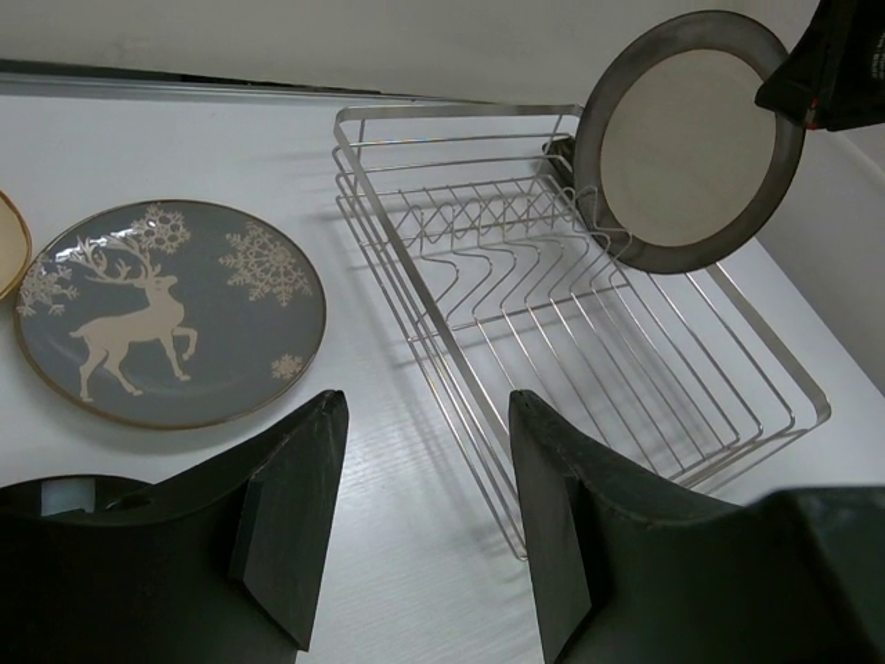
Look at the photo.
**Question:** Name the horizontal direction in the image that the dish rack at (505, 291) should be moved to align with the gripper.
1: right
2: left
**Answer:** 2

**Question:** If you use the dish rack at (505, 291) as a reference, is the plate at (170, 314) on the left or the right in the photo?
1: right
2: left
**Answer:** 2

